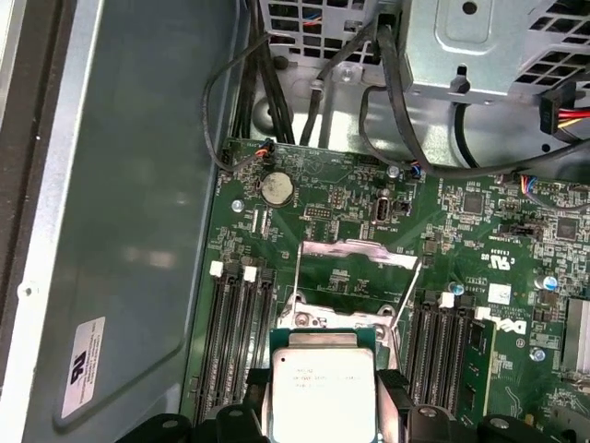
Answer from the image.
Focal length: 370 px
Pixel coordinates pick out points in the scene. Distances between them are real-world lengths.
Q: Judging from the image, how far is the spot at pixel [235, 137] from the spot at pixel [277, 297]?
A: ~0.106 metres.
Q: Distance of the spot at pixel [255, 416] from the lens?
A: ~0.105 metres.
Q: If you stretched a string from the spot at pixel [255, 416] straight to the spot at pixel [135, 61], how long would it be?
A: ~0.124 metres.
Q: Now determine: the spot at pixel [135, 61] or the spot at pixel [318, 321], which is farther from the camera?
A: The spot at pixel [318, 321].
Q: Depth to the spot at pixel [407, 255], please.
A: ~0.230 metres.
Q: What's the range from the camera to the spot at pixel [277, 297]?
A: ~0.229 metres.
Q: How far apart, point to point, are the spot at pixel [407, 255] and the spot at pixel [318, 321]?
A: ~0.070 metres.
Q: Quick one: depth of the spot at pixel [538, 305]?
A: ~0.220 metres.
